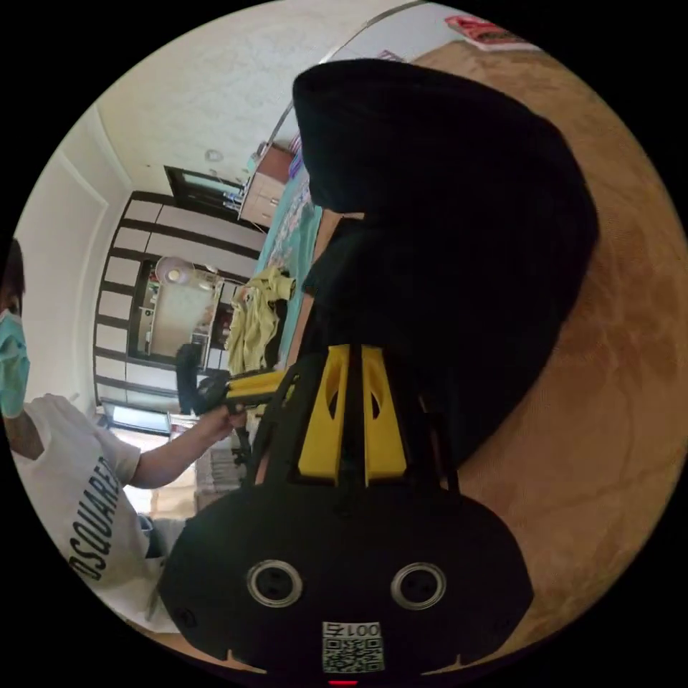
Q: What's the range from the camera to the point at 199,332? Use a full sentence.
A: The image puts the point at 199,332 at a depth of 3.60 m.
Q: depth of the point at 499,448
Use a full sentence.
A: By my estimate, the point at 499,448 is 0.13 m from the camera.
Q: Estimate how far from the lens the point at 204,193 is. Use a full sentence.
A: In camera coordinates, the point at 204,193 has a depth of 2.33 m.
Q: How far off is the point at 266,210 from whoever took this picture? Use a full sentence.
A: Along the camera's viewing axis, the point at 266,210 is 2.06 m out.
